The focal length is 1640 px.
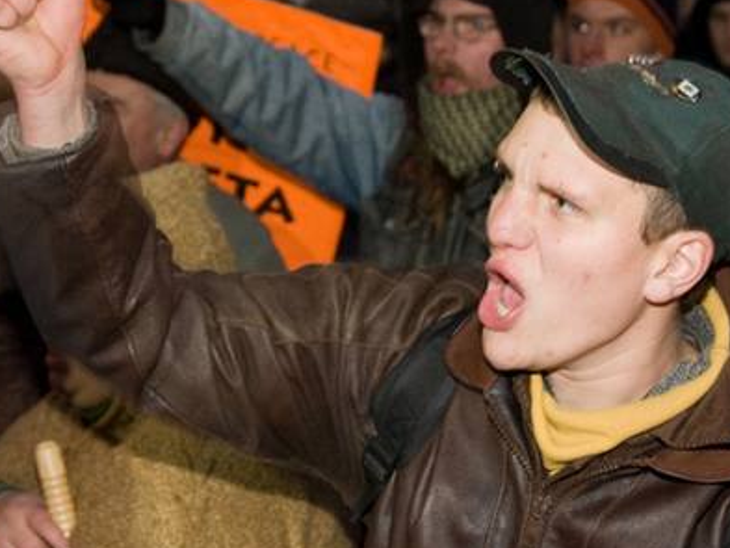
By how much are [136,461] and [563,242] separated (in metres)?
1.13

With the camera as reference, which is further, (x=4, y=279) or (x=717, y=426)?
(x=4, y=279)

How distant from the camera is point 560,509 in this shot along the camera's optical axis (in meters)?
2.28

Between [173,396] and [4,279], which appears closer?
[173,396]

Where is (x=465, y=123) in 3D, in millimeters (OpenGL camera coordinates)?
(260, 390, -4255)

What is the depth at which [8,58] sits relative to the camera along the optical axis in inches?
82.0

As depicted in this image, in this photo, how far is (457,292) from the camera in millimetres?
2590

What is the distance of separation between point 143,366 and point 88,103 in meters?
0.41

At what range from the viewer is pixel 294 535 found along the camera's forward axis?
3.17 metres

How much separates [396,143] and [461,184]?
0.35 metres

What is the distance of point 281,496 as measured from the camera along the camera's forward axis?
3.16 metres

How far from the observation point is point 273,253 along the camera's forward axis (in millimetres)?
3756

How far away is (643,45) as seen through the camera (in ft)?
19.3

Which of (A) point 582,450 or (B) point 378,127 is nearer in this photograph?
(A) point 582,450

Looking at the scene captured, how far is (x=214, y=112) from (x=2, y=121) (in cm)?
214

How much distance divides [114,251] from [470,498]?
0.61 metres

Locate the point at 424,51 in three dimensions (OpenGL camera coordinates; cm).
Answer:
(17, 63, -463)

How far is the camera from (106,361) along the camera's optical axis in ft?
7.74

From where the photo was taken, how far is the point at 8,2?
2.05 metres

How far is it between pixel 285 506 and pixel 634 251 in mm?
1129

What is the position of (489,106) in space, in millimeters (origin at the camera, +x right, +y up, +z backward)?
(322, 433, -4256)
